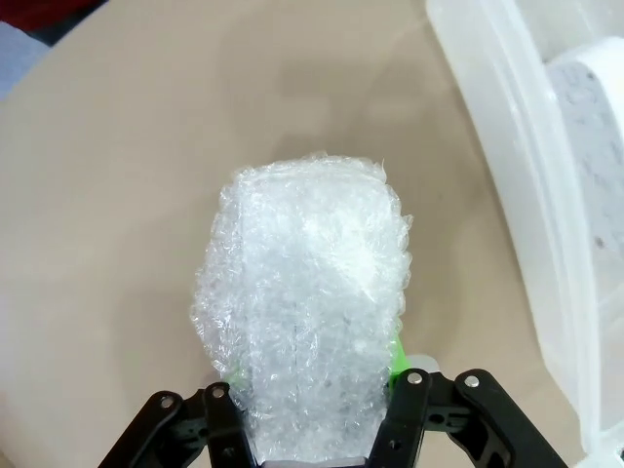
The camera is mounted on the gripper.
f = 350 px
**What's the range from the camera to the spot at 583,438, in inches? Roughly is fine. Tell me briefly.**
The camera is separated from the spot at 583,438 by 6in.

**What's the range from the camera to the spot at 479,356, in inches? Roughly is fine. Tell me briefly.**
The camera is separated from the spot at 479,356 by 9in.

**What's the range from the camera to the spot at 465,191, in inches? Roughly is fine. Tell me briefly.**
The camera is separated from the spot at 465,191 by 8in.

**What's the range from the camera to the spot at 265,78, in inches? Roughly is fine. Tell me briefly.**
The camera is separated from the spot at 265,78 by 7in.

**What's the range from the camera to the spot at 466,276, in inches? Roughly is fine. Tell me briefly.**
The camera is separated from the spot at 466,276 by 8in.

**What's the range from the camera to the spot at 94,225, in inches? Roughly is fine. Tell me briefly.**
The camera is separated from the spot at 94,225 by 8in.

